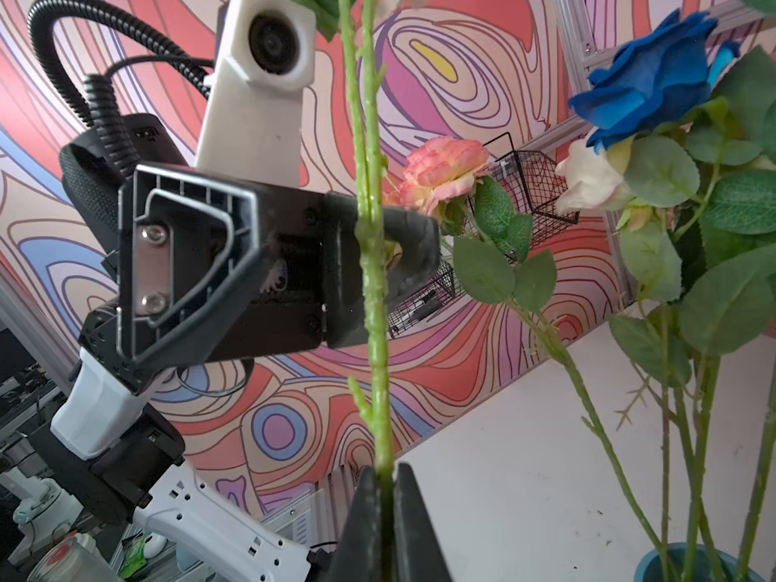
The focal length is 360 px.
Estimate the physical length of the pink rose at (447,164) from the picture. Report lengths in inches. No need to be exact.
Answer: 3
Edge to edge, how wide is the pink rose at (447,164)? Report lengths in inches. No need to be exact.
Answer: 2
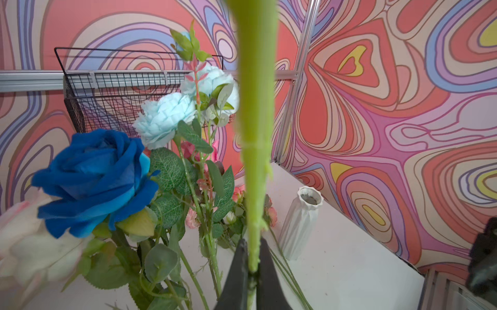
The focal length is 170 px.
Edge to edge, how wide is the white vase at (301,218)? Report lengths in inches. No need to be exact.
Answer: 3
